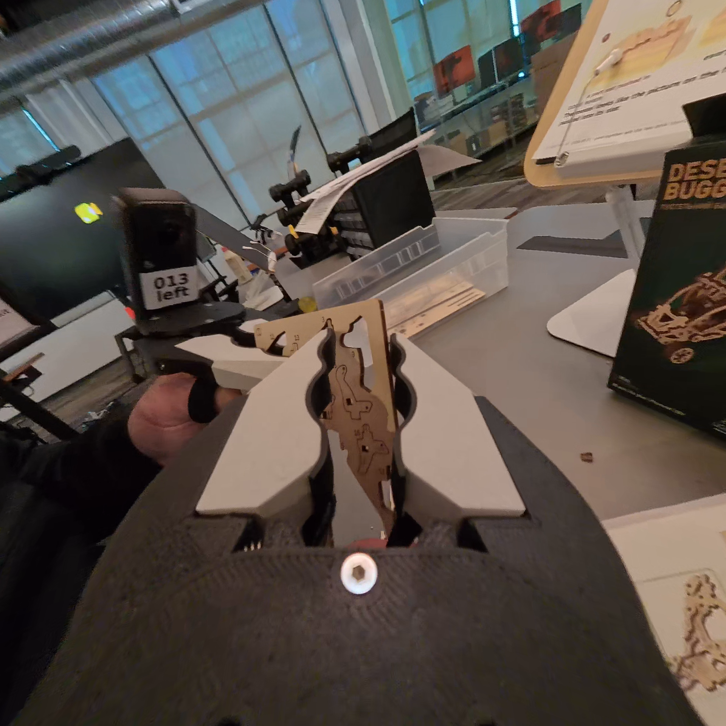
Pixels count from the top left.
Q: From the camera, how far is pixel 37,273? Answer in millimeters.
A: 2783mm
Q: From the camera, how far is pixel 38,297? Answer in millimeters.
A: 2845mm
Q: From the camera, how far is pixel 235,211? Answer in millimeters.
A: 4396mm
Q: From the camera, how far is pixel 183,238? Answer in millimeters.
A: 211mm
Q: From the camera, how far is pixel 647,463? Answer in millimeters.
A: 222mm
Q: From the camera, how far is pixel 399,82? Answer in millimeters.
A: 4256mm
